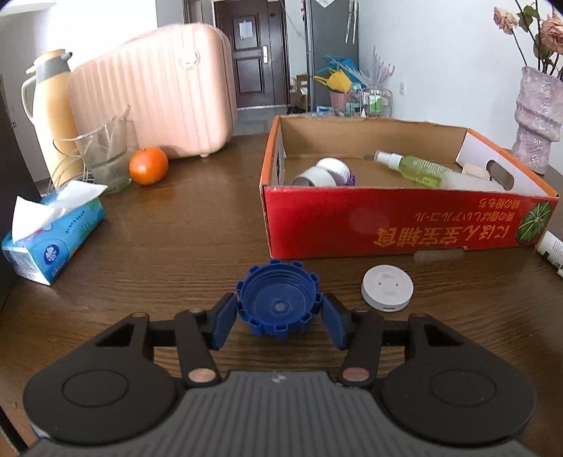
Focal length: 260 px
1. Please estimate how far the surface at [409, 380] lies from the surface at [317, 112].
2932 mm
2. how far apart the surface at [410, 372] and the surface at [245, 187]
307 mm
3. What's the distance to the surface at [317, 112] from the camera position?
2623 mm
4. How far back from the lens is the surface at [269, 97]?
4231 mm
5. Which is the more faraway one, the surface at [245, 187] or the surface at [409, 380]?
the surface at [245, 187]
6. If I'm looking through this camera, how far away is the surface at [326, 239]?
209 mm
